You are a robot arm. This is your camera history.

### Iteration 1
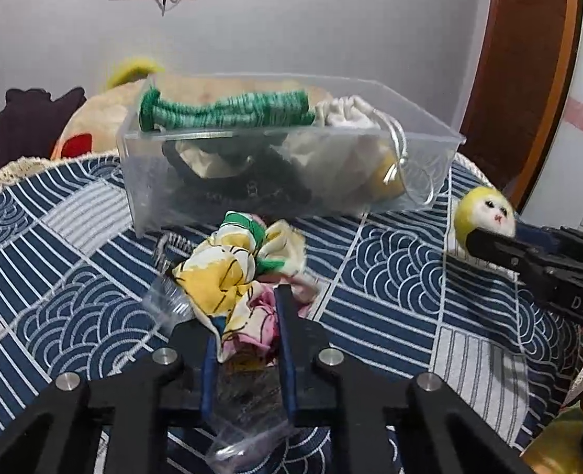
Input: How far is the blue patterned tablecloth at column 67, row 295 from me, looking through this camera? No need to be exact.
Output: 6 inches.
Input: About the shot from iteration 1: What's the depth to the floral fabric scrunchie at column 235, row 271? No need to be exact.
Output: 5 inches.

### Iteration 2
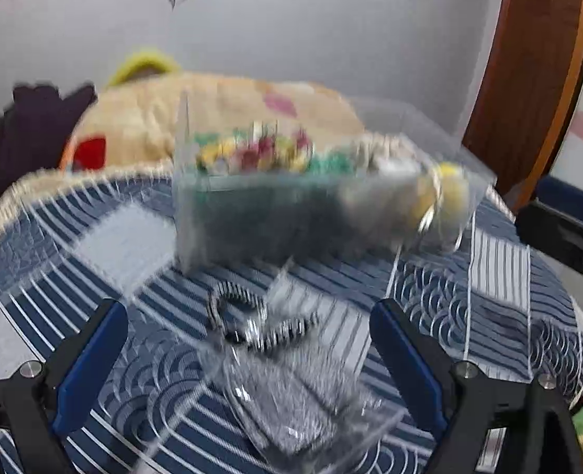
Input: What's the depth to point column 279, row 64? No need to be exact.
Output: 57 inches.
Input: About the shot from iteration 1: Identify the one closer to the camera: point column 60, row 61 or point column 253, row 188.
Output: Point column 253, row 188.
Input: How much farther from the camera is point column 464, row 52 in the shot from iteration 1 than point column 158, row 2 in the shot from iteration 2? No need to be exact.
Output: 29 inches.

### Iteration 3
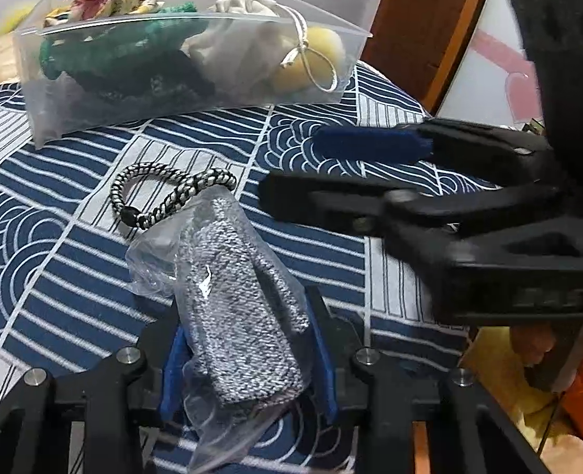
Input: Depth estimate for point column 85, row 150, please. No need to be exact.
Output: 6 inches.
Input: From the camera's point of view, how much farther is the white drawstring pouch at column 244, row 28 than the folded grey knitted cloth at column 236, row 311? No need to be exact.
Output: 3 inches.
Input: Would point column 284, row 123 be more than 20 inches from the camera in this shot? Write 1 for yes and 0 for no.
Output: 0
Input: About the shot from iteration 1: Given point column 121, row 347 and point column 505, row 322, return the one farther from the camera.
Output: Point column 505, row 322.
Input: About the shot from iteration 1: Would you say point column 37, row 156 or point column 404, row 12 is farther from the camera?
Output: Point column 404, row 12.
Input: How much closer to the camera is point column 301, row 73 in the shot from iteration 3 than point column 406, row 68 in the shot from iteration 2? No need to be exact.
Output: 57 inches.
